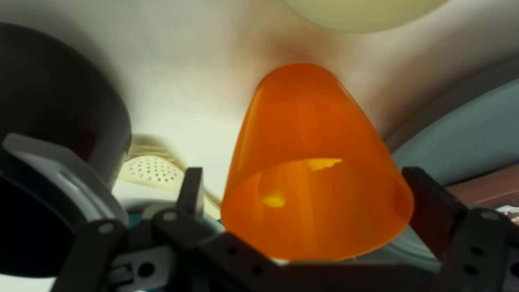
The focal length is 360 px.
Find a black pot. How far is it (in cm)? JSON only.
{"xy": [3, 81], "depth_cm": 14.5}
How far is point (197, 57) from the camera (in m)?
0.192
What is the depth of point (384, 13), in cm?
13.4
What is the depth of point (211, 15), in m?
0.175
